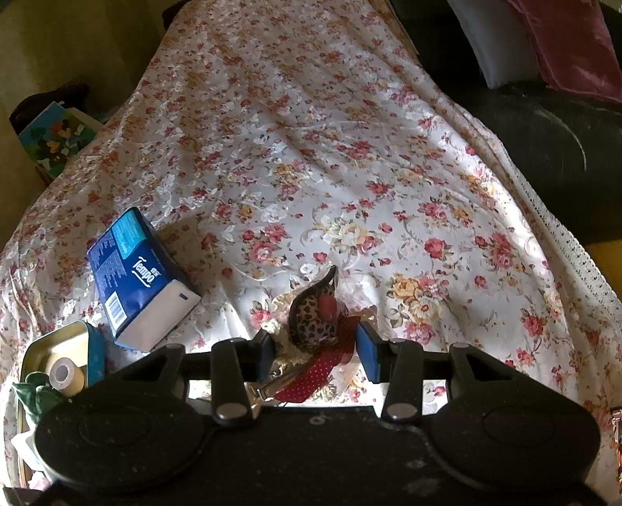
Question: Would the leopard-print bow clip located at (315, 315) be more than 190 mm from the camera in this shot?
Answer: No

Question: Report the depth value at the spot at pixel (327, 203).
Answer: Roughly 335 mm

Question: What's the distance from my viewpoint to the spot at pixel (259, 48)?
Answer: Roughly 591 mm

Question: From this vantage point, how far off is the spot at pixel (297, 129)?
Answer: Roughly 461 mm

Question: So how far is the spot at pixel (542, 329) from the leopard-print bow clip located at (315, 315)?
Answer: Roughly 215 mm

